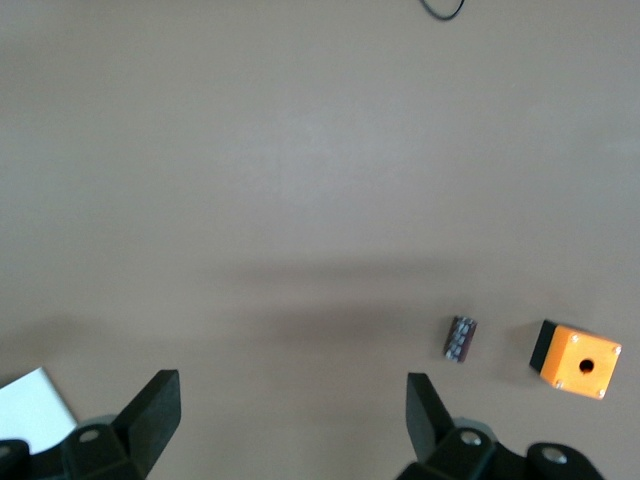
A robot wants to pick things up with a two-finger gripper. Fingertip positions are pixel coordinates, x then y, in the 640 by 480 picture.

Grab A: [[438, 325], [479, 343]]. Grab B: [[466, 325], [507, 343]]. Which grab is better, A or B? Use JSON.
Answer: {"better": "A", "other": "finger_hits_object"}

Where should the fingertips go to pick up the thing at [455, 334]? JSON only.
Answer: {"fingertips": [[437, 330], [479, 339]]}

